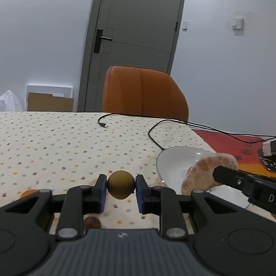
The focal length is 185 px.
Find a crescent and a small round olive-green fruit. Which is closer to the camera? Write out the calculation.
Crescent: at (208, 170), depth ≈ 20.5 cm
Small round olive-green fruit: at (121, 184), depth ≈ 13.2 cm
Comparison: 13.2 < 20.5
Closer: small round olive-green fruit
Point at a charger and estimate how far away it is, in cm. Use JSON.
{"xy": [275, 148], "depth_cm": 51.1}
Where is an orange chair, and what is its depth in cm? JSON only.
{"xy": [143, 92], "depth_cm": 81.8}
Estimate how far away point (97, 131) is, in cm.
49.3
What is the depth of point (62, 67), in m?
1.590
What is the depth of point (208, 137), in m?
0.609
